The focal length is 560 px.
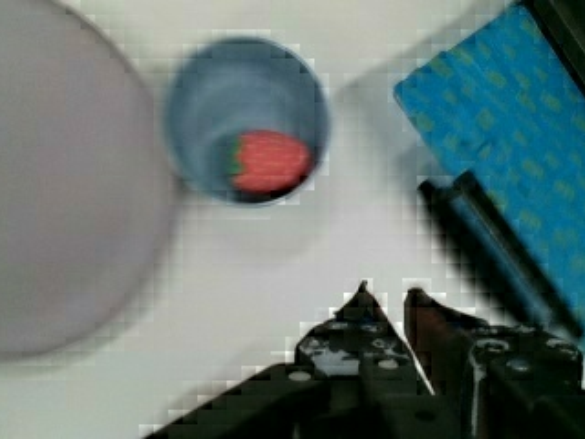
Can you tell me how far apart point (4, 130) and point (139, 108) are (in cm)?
9.7

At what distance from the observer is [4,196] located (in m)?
0.40

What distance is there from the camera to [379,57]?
1.270 ft

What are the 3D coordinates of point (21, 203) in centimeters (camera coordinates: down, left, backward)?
(-1.1, 19.3, -40.1)

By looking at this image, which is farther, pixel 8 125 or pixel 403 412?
pixel 8 125

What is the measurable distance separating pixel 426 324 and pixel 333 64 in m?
0.27

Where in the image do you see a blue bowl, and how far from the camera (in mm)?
(247, 117), 391 mm

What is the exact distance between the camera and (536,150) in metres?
0.37

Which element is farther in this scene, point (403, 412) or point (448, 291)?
point (448, 291)

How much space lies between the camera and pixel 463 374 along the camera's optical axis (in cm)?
12.8

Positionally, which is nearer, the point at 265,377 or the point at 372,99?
the point at 265,377

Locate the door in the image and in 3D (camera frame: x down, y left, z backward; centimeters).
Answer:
(531, 145), at (-4.9, -15.7, -37.3)

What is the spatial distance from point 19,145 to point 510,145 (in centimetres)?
33.7

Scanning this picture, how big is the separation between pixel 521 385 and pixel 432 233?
0.961 ft

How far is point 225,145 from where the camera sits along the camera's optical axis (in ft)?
1.28

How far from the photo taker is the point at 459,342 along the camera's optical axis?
130 millimetres

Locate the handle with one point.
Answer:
(494,247)

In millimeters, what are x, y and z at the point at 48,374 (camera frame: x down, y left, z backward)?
(118, 187, -432)

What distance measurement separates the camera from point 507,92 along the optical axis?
373mm

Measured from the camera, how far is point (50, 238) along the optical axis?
1.319ft
